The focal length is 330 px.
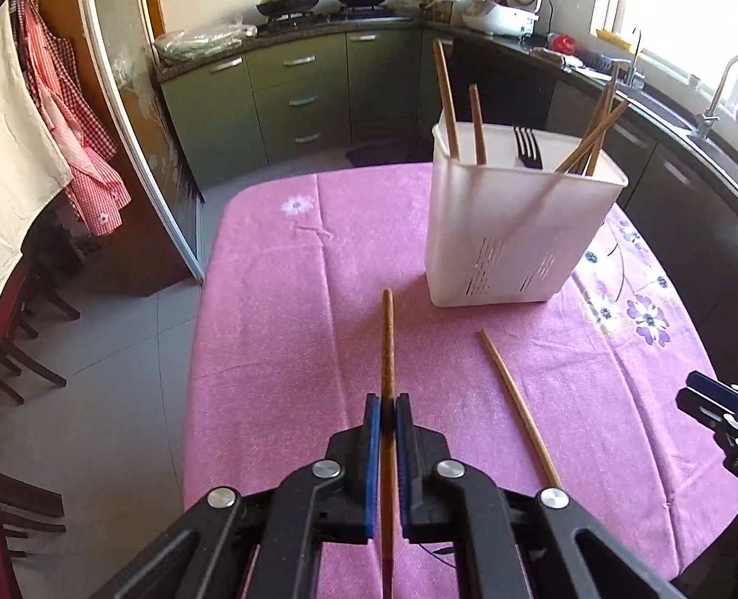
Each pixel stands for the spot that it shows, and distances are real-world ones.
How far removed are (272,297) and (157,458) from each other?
0.981 meters

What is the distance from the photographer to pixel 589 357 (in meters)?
0.271

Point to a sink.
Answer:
(736, 171)

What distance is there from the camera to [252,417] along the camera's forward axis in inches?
10.07

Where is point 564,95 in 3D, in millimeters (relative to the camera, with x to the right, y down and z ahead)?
(609, -670, 782)

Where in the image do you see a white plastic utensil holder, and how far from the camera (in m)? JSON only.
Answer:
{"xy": [519, 223], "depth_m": 0.218}

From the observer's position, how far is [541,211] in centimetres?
20.6

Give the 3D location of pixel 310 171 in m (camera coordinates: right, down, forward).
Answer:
(-0.324, -0.702, 1.713)

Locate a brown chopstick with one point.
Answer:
(387,347)

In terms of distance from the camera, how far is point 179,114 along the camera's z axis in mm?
1201

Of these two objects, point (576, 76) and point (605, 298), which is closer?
point (605, 298)

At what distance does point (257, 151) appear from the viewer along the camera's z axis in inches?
61.62

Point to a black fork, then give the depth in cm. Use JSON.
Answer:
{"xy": [528, 147], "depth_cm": 21.7}

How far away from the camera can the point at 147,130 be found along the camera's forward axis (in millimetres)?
936

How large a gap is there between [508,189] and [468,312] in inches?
5.62

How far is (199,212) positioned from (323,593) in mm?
1792

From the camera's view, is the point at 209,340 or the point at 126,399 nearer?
the point at 209,340

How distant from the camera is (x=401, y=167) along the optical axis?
0.458 metres

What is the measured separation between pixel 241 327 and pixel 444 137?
0.245 metres

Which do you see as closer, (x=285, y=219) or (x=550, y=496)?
(x=550, y=496)

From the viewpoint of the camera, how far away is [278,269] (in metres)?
0.350
